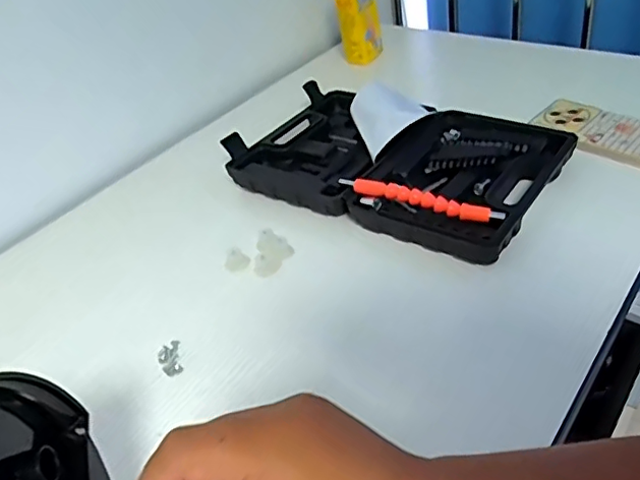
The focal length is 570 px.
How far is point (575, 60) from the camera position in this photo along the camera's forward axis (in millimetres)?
866

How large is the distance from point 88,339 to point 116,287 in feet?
0.260

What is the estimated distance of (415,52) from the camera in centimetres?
113.6

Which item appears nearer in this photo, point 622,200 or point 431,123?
point 431,123

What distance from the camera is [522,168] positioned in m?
0.600

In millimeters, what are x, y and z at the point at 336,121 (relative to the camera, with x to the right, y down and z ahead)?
(24, -157, 773)

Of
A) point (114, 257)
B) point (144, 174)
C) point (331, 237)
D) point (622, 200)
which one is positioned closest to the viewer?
point (331, 237)

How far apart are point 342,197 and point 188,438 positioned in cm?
40.4

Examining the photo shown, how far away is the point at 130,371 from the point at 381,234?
10.18 inches

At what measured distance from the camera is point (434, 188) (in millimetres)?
631

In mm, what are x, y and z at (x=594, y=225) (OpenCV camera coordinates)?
(543, -30, 1077)

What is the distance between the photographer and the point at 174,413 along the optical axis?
18.25 inches

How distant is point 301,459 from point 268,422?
19 millimetres

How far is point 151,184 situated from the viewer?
70.7 cm

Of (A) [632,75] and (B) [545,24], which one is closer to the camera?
(A) [632,75]

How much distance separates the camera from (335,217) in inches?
24.12

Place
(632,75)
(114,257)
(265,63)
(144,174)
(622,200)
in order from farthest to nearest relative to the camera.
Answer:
(265,63), (622,200), (632,75), (144,174), (114,257)

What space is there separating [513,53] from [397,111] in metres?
0.421

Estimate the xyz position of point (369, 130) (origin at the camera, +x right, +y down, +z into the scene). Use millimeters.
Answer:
(58, -125, 657)

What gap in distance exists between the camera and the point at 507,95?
1083 millimetres

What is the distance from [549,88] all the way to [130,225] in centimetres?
73.5

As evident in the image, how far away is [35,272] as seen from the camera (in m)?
0.657
